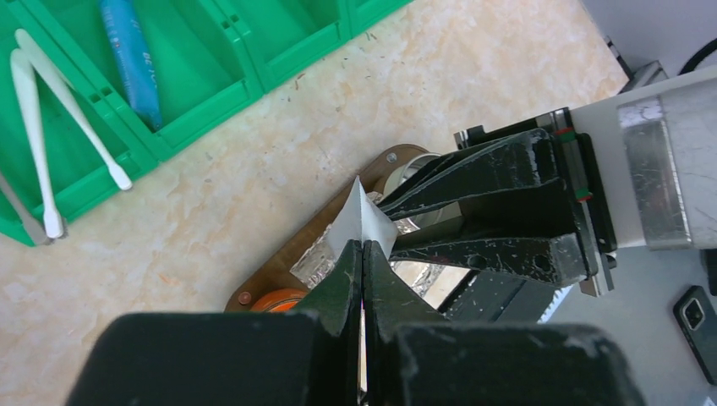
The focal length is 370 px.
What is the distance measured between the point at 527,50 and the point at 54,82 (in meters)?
0.574

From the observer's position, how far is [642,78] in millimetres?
622

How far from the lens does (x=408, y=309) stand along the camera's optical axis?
80 millimetres

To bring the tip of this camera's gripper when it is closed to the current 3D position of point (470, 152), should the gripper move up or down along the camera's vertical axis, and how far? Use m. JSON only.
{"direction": "up", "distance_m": 0.044}

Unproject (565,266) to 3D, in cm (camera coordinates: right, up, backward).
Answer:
(8.0, -2.5, -14.4)

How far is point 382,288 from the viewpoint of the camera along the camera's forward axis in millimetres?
94

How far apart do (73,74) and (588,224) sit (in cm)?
35.7

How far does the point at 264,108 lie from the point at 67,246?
0.750ft

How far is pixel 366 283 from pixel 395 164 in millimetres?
332

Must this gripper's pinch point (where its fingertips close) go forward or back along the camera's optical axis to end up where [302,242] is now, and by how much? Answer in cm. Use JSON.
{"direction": "forward", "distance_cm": 23.0}

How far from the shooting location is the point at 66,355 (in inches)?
12.82

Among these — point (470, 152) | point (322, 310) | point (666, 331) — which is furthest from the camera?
point (666, 331)

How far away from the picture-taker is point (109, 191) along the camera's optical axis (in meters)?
0.318

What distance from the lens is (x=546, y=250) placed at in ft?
0.476

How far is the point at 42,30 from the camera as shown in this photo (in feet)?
0.895

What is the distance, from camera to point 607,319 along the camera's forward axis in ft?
1.796

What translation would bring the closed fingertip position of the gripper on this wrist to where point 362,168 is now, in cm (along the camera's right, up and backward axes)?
(-0.3, 6.0, -28.8)

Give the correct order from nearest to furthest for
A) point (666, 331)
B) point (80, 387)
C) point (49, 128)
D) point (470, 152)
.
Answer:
point (80, 387)
point (470, 152)
point (49, 128)
point (666, 331)

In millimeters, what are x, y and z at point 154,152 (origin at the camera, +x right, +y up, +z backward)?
(-188, 45, -325)

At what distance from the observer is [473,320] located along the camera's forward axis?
471 millimetres

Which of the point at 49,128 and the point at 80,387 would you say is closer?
the point at 80,387

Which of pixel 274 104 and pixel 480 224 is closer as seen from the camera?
pixel 480 224

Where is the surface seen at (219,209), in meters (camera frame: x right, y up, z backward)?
(-0.151, -0.007, -0.379)

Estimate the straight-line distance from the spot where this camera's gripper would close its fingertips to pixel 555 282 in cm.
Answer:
7.8

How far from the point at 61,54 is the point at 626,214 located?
37.7 centimetres

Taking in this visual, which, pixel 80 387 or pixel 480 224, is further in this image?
pixel 480 224

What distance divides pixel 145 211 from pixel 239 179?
0.309 ft
